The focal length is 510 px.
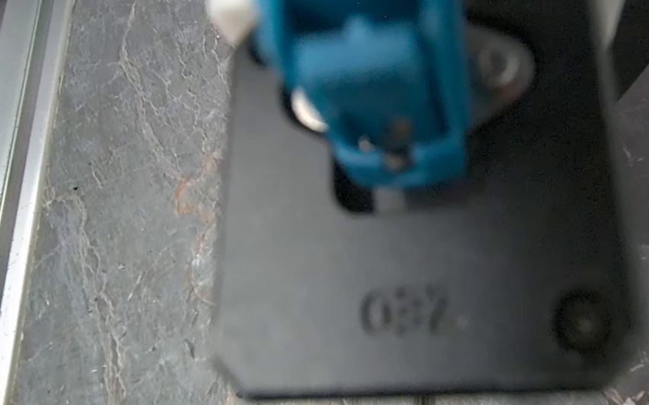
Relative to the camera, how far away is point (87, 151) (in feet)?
0.802

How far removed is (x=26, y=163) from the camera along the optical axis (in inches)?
10.14

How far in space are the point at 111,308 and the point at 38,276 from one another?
0.040 metres

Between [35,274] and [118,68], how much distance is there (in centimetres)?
9.1

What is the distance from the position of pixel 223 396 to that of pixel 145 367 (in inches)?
1.30

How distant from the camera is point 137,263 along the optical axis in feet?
0.703

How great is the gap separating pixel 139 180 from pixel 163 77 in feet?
0.153

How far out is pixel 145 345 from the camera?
200mm

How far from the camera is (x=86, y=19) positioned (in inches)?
10.90

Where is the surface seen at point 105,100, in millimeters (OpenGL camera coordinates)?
(-94, 43, -252)

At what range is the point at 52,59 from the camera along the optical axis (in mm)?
276

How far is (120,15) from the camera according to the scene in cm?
26.9

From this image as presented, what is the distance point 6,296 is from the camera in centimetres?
23.4

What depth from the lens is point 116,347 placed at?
20.4 centimetres

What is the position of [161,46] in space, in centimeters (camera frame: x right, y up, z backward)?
(-7.1, 6.7, -25.2)

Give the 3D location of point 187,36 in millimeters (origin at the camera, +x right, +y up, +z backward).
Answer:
(-59, 71, -248)
